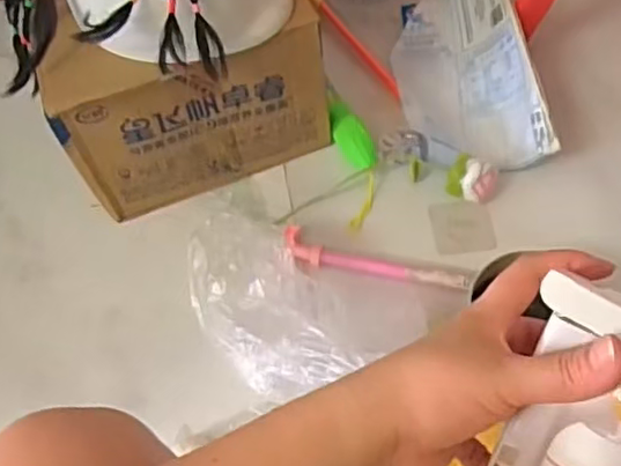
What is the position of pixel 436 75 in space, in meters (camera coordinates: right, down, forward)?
(0.168, -0.210, 0.958)

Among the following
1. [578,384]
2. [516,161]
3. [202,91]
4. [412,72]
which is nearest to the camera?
[578,384]

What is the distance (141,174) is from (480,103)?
0.43 m

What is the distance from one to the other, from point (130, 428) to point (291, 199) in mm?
532

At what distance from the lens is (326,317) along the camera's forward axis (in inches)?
27.32

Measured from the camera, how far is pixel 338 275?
802mm

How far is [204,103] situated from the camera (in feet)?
2.57

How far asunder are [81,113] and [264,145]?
0.22 metres

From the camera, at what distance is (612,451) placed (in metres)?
0.28

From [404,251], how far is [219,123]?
256 mm

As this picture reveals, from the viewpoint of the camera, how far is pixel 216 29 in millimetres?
686

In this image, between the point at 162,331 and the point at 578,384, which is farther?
the point at 162,331

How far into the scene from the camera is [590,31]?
97.6 cm

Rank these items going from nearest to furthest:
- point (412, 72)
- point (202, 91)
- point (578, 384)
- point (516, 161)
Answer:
point (578, 384) → point (202, 91) → point (516, 161) → point (412, 72)

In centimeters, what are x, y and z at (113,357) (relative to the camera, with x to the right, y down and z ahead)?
(-21.8, 13.8, 80.7)

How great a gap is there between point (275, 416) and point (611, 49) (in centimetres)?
86.3

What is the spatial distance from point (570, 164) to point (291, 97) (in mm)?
353

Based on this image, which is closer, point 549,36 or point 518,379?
point 518,379

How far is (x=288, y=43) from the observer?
0.75 m

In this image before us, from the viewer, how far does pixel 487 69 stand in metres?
0.93

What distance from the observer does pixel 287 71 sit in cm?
78.6

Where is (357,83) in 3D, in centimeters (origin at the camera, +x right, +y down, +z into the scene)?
(6.2, -19.6, 94.1)
